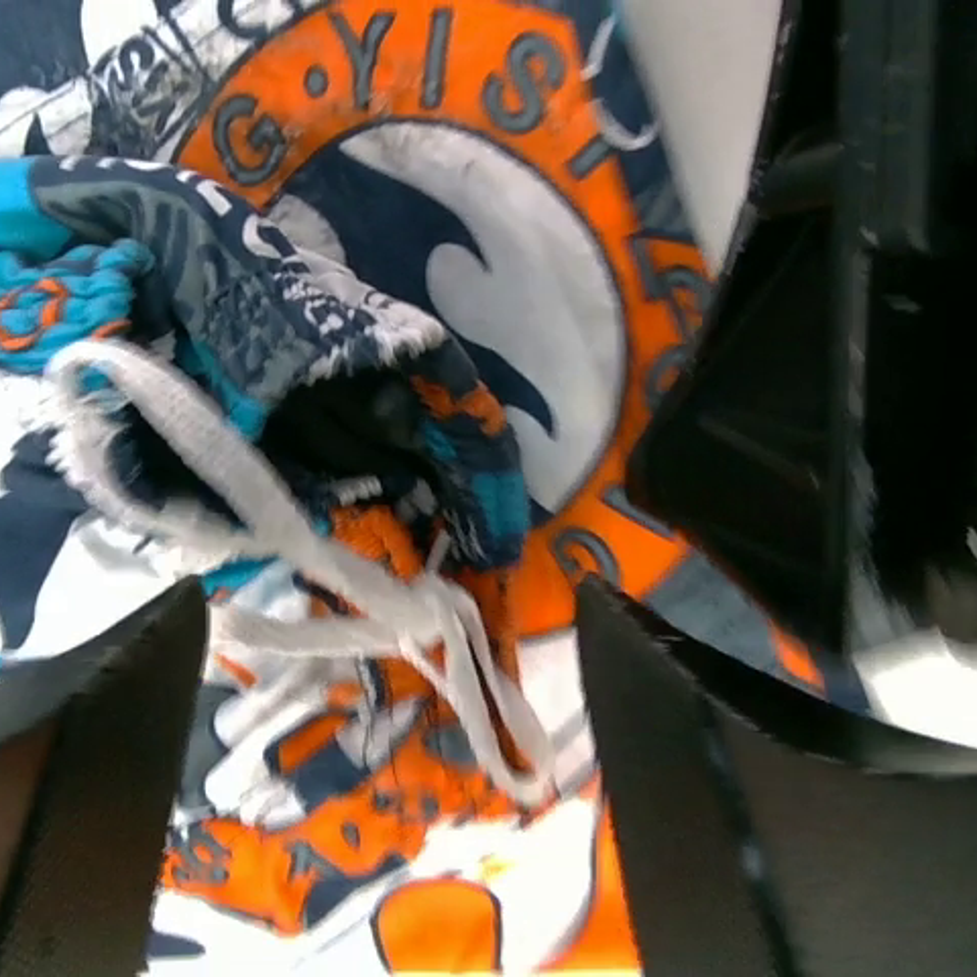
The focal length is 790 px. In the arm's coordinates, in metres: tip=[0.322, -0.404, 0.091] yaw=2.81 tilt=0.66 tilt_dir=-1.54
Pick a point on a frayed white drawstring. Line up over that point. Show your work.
Frayed white drawstring: at (271, 530)
Spot straight below the gripper: (433, 518)
Error right in the image: about -0.022 m
Error up in the image: about 0.009 m
Image right, in the arm's axes = (cos(yaw), sin(yaw)) = (cos(2.81), sin(2.81)) = (-0.946, 0.326)
Image up, in the arm's axes = (-sin(yaw), cos(yaw)) = (-0.326, -0.946)
Move = error right * image right + error up * image up = -0.022 * (-0.946, 0.326) + 0.009 * (-0.326, -0.946) = (0.018, -0.016) m
Goal = tip + move = (0.322, -0.404) + (0.018, -0.016) = (0.340, -0.420) m
Length of the move = sqrt(0.018^2 + (-0.016)^2) = 0.024 m
Lined up before moving (within 0.02 m)? 0.024 >= 0.02, so no
